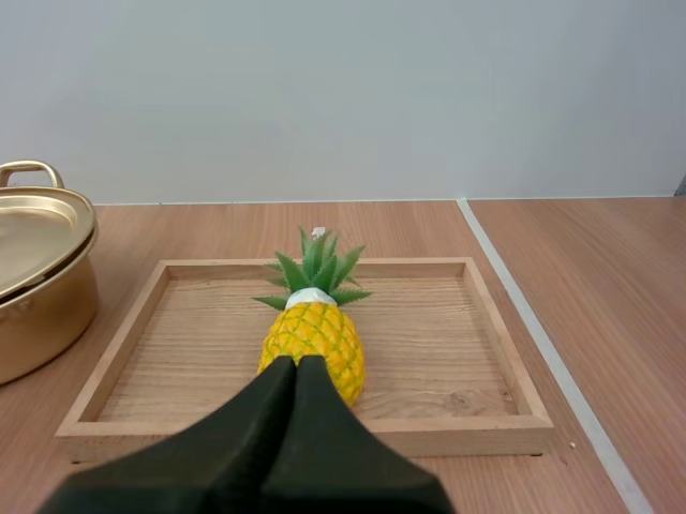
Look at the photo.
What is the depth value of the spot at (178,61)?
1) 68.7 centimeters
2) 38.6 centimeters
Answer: 2
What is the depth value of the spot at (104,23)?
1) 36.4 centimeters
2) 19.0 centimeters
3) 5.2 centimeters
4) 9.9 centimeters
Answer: 1
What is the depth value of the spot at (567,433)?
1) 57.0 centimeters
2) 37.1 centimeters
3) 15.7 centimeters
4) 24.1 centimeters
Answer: 4
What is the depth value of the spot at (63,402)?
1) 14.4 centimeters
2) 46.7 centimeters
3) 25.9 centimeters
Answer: 3
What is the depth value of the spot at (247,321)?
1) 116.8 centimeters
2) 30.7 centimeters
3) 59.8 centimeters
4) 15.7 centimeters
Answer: 2
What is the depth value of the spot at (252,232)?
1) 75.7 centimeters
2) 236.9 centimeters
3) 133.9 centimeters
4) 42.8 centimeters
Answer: 4
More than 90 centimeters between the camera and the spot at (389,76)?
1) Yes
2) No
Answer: 2
